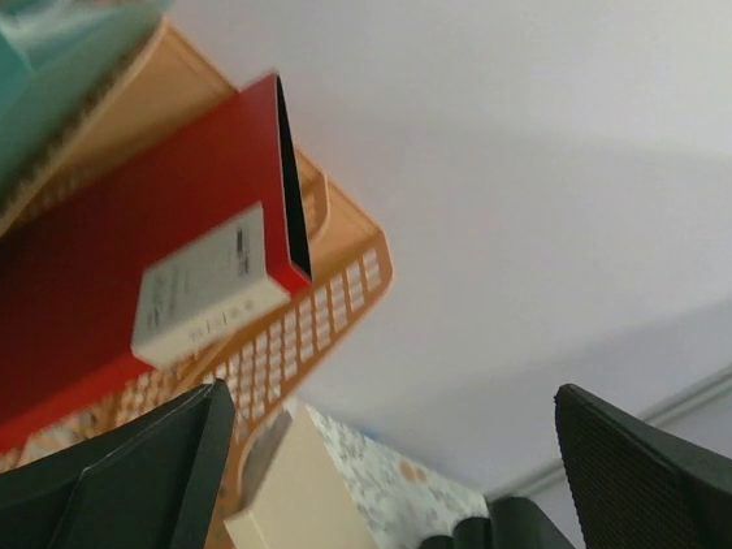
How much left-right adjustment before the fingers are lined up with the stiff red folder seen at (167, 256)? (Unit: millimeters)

125 millimeters to the left or so.

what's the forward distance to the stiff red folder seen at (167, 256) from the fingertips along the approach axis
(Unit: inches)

That'd be 5.5 inches.

